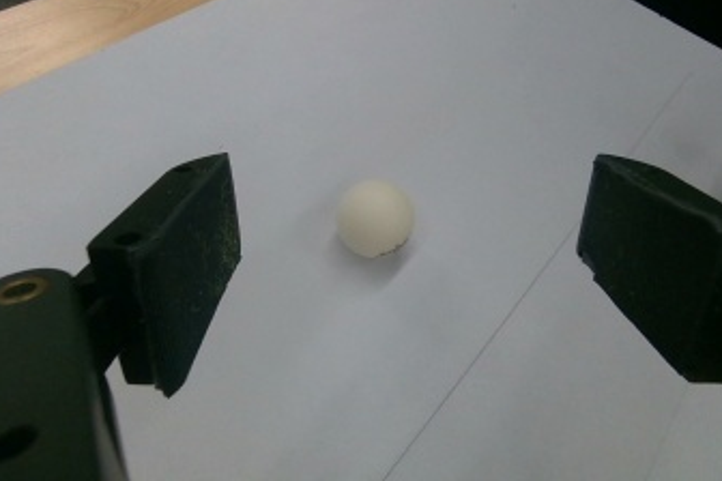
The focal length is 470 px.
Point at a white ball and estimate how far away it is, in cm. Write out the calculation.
Pixel: (374, 213)
Edges: (338, 219), (413, 219)
Size in the image = 413 - 338 = 75 px
Physical size ≈ 3.7 cm
Distance = focal length · physical size / size in the image = 470 · 3.7 / 75 = 23.2 cm
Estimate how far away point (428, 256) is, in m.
0.26
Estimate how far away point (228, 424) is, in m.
0.20
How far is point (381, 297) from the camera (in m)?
0.24
